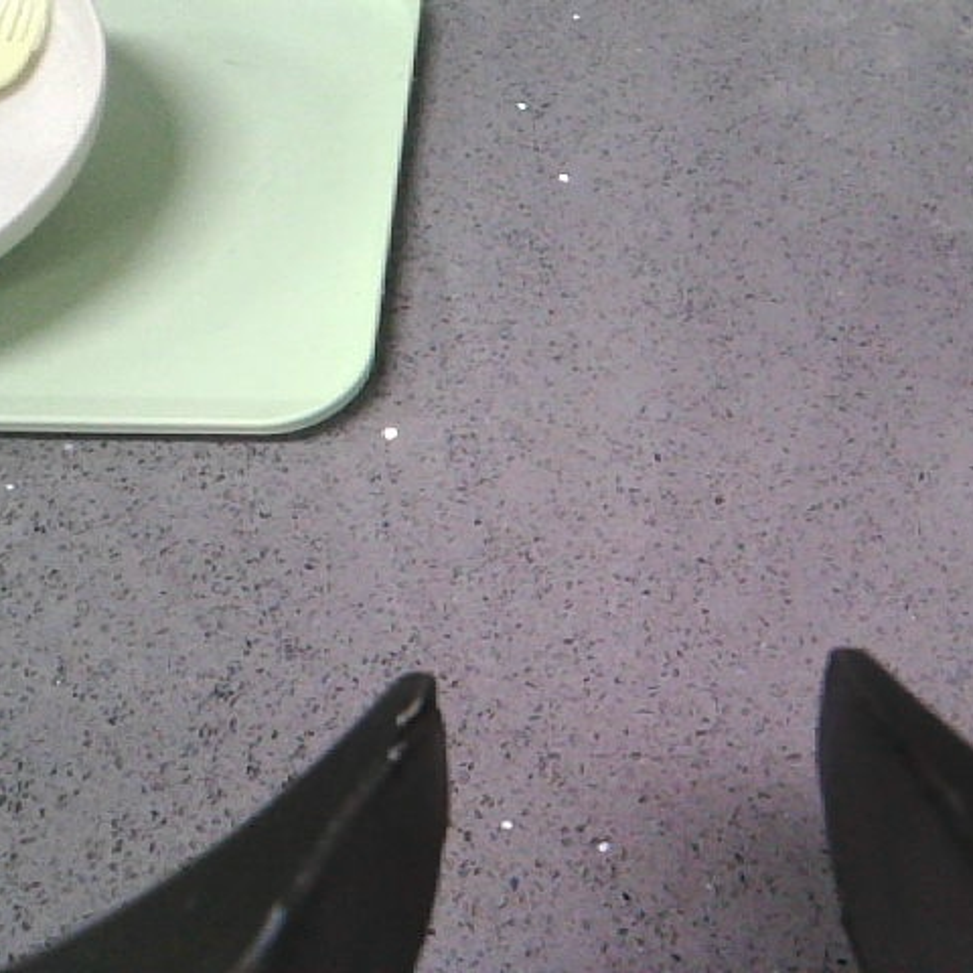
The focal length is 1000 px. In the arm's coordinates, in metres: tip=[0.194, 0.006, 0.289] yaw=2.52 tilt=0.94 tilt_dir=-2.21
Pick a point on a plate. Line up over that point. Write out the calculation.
Plate: at (41, 122)
Spot straight below the gripper: (639, 956)
Error right in the picture ≈ -0.218 m
Error up in the picture ≈ 0.278 m
Picture right, in the arm's axes = (cos(yaw), sin(yaw)) = (cos(2.52), sin(2.52)) = (-0.813, 0.582)
Picture up, in the arm's axes = (-sin(yaw), cos(yaw)) = (-0.582, -0.813)
Move = error right × picture right + error up × picture up = -0.218 × (-0.813, 0.582) + 0.278 × (-0.582, -0.813) = (0.015, -0.353) m
New position = tip + move = (0.194, 0.006) + (0.015, -0.353) = (0.209, -0.347) m
Length of the move = √(0.015² + (-0.353)²) = 0.353 m
Already lined up (within 0.02 m)? 0.353 ≥ 0.02, so no
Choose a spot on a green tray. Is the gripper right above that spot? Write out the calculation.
Green tray: at (197, 288)
Spot straight below the gripper: (639, 956)
Error right in the picture ≈ -0.161 m
Error up in the picture ≈ 0.227 m
Picture right, in the arm's axes = (cos(yaw), sin(yaw)) = (cos(2.52), sin(2.52)) = (-0.813, 0.582)
Picture up, in the arm's axes = (-sin(yaw), cos(yaw)) = (-0.582, -0.813)
Move = error right × picture right + error up × picture up = -0.161 × (-0.813, 0.582) + 0.227 × (-0.582, -0.813) = (-0.001, -0.278) m
New position = tip + move = (0.194, 0.006) + (-0.001, -0.278) = (0.193, -0.272) m
Length of the move = √((-0.001)² + (-0.278)²) = 0.278 m
Lined up (within 0.02 m)? 0.278 ≥ 0.02, so no
